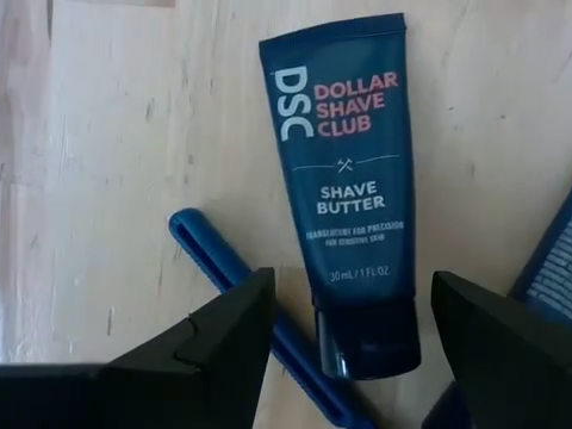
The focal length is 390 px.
The spot at pixel <458, 70> — depth? (Unit: inches) Digits only.

4.3

Can you tell how far the spot at pixel <153, 124> is from the camera? (Unit: inches) Digits only.

5.1

Is the blue razor near <216, 256> less than 8.3 inches from the camera? True or false?

True.

please estimate depth for the spot at pixel <472, 406>
(Unit: inches) Digits only.

3.2

Tell me the distance from the camera to the dark blue Shave Butter tube near <343, 179>. (Unit: inches) Digits only.

4.0

